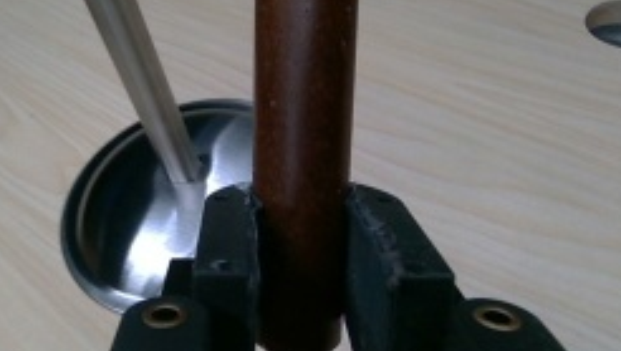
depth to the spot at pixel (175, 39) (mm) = 388
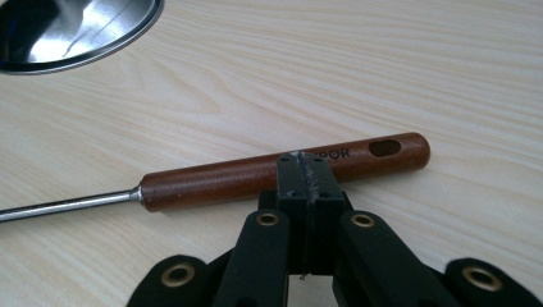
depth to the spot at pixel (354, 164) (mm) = 120
